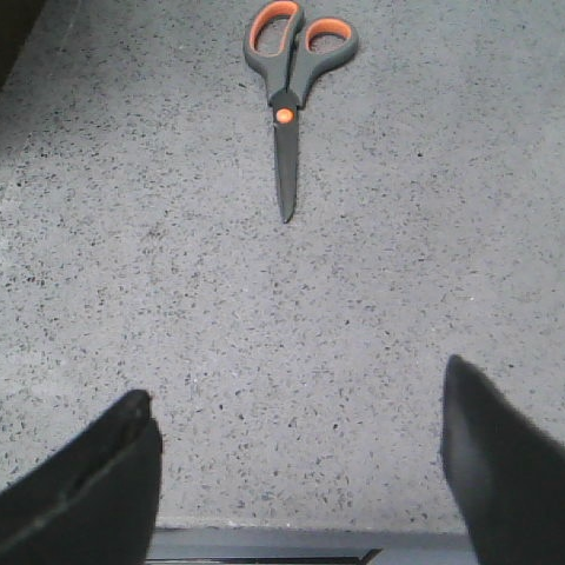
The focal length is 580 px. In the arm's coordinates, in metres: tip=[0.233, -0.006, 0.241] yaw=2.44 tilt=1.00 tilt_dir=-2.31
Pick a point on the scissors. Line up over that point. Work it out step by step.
Scissors: pixel (290, 79)
Spot straight below the gripper: (291, 561)
Offset right in the picture ≈ 0.001 m
Offset up in the picture ≈ 0.287 m
Picture right, in the arm's axes = (cos(yaw), sin(yaw)) = (cos(2.44), sin(2.44)) = (-0.764, 0.645)
Picture up, in the arm's axes = (-sin(yaw), cos(yaw)) = (-0.645, -0.764)
Move = offset right · picture right + offset up · picture up = 0.001 · (-0.764, 0.645) + 0.287 · (-0.645, -0.764) = (-0.186, -0.219) m
Target = tip + move = (0.233, -0.006) + (-0.186, -0.219) = (0.047, -0.225) m
Distance to move = √((-0.186)² + (-0.219)²) = 0.287 m
Lined up to begin with (within 0.02 m)? 0.287 ≥ 0.02, so no
